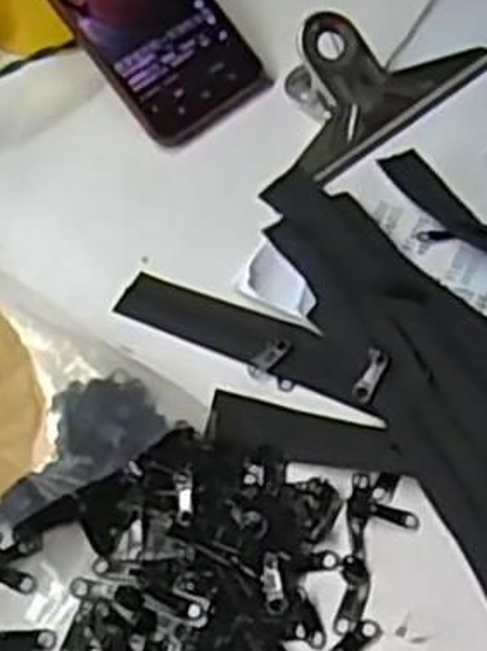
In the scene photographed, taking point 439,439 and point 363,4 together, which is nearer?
point 439,439

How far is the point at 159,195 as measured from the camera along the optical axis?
1.726 feet

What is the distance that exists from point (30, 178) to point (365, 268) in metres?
0.181

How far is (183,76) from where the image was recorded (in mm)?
542

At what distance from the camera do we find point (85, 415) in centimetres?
44.3

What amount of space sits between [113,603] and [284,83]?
0.282 metres

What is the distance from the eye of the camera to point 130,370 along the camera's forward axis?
457 mm

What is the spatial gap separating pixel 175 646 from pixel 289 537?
5.8 cm

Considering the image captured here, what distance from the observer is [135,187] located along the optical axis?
0.531m

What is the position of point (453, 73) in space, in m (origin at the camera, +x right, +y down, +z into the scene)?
(0.109, -0.131, 0.536)

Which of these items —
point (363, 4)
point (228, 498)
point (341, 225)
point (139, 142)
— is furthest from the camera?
point (363, 4)

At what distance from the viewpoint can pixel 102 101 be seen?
54.7cm

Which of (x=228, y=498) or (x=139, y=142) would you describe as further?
(x=139, y=142)

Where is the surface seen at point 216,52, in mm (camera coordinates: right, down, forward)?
(-14, -146, 551)

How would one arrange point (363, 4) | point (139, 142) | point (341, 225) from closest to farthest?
1. point (341, 225)
2. point (139, 142)
3. point (363, 4)

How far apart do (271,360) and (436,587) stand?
0.115 m

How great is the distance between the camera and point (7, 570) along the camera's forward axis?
41.9 cm

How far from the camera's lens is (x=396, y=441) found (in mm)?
432

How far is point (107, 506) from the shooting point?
16.81 inches

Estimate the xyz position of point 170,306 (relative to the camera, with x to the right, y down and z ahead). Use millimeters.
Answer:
(-34, -9, 488)

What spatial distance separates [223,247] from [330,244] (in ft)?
0.175

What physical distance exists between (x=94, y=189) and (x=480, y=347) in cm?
21.0

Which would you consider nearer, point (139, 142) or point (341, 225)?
point (341, 225)
